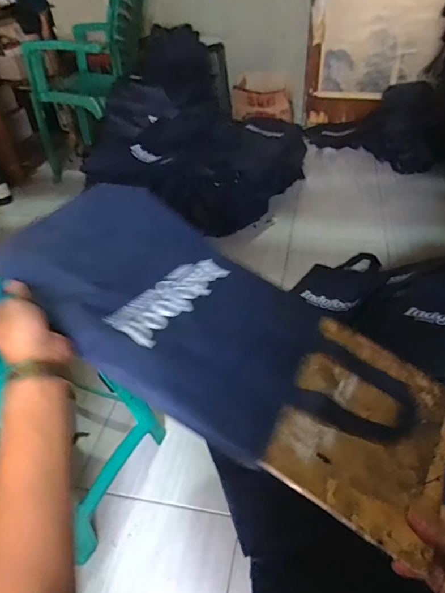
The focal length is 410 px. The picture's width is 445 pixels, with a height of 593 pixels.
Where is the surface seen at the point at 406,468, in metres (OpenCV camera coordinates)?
(0.208, 0.194, 0.436)

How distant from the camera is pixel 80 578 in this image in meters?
0.79

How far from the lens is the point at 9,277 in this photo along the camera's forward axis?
0.49 meters

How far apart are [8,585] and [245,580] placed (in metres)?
0.59

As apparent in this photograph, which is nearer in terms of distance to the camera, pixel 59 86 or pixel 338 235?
pixel 338 235

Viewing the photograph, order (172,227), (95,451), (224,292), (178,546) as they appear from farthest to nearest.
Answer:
(95,451) → (178,546) → (172,227) → (224,292)

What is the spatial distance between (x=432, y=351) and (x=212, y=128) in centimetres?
138.1

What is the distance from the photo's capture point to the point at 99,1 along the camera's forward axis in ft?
7.86

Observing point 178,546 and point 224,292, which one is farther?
point 178,546

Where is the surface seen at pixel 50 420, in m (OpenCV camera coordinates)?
(-0.155, 0.112, 0.362)

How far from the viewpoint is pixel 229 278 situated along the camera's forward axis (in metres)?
0.59

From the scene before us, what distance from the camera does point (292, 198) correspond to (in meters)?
2.05

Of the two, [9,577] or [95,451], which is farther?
[95,451]

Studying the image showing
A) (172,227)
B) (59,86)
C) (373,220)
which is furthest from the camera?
(59,86)

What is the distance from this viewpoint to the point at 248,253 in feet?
5.43

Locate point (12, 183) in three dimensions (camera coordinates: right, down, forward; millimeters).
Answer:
(-1163, -624, 2355)

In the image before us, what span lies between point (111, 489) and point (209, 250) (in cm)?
63.6

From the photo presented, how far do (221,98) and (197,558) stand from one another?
2406mm

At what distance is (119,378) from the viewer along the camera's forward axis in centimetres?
44.2

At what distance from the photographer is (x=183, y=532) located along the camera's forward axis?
0.83 m

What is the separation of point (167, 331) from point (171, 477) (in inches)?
22.41

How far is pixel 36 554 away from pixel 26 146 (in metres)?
2.69

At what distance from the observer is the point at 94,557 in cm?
81.8
